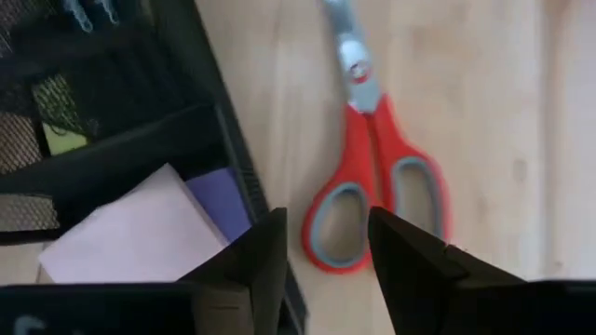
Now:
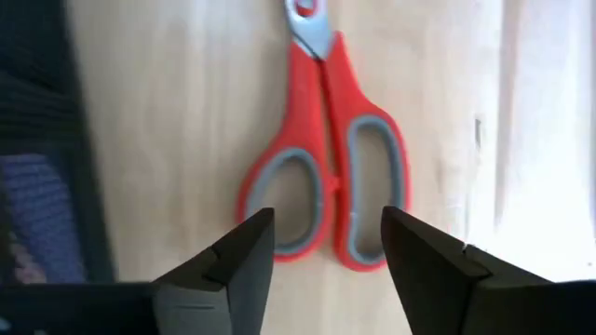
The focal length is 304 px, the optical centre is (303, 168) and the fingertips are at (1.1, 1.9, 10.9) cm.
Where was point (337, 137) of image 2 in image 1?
[384, 174]
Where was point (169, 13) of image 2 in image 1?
[260, 86]
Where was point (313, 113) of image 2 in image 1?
[363, 156]
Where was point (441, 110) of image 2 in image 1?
[480, 153]
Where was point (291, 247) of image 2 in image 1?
[344, 261]
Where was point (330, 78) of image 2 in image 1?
[377, 129]
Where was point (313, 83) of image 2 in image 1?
[364, 133]
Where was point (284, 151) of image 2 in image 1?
[340, 185]
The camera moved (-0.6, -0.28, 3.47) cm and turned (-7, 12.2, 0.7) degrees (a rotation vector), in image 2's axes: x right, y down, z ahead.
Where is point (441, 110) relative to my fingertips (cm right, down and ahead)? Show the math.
In image 1: (480, 153)
Lens distortion: small
Without the rotation = (480, 153) rotated by (7, -12.2, -0.7) degrees = (403, 117)
Parallax in x = 403 - 441 = -38 px
Pixels from centre = 403 - 303 = 100 px
Depth = (focal length * move right - pixels from centre * move ahead) / parallax = (304 * (-0.6) - 100 * 3.47) / (-38) = (-182.4 - 347) / (-38) = -529.4 / (-38) = 13.9 cm
Right of the camera = (x - centre x) * depth / focal length = (441 - 303) * 13.9 / 304 = 6.3 cm
Down from the camera = (y - centre y) * depth / focal length = (110 - 168) * 13.9 / 304 = -2.7 cm
From the fingertips = (right, down, depth) - fingertips = (6.3, -2.7, 13.9) - (1.1, 1.9, 10.9) = (5.2, -4.6, 3.0) cm
Between the fingers? no
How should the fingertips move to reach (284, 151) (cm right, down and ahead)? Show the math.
In image 1: (340, 185)
Lens distortion: small
Without the rotation = (340, 185) rotated by (7, -12.2, -0.7) degrees = (275, 148)
Parallax in x = 275 - 284 = -9 px, too small to triangulate
Depth by eye: about 12.2 cm
Right of the camera = (x - centre x) * depth / focal length = (284 - 303) * 12.2 / 304 = -0.8 cm
Down from the camera = (y - centre y) * depth / focal length = (151 - 168) * 12.2 / 304 = -0.7 cm
From the fingertips = (right, down, depth) - fingertips = (-0.8, -0.7, 12.2) - (1.1, 1.9, 10.9) = (-1.9, -2.6, 1.3) cm
Between the fingers? no
